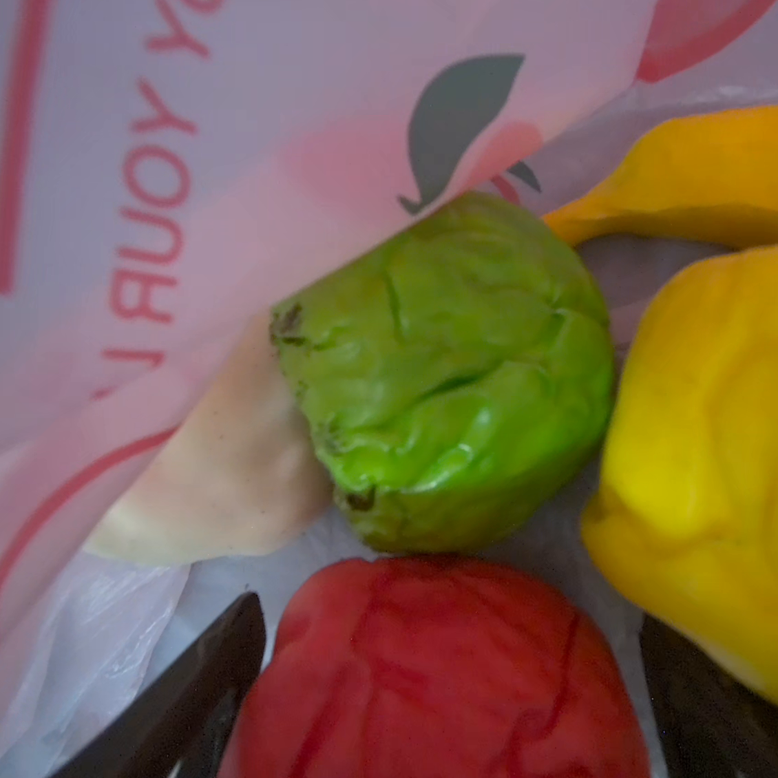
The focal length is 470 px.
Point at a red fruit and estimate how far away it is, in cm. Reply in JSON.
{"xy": [439, 670], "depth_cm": 7.5}
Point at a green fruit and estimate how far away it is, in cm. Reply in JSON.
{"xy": [453, 371], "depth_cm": 8.5}
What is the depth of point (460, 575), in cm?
9.3
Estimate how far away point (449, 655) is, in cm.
7.7
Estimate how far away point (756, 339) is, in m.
0.067
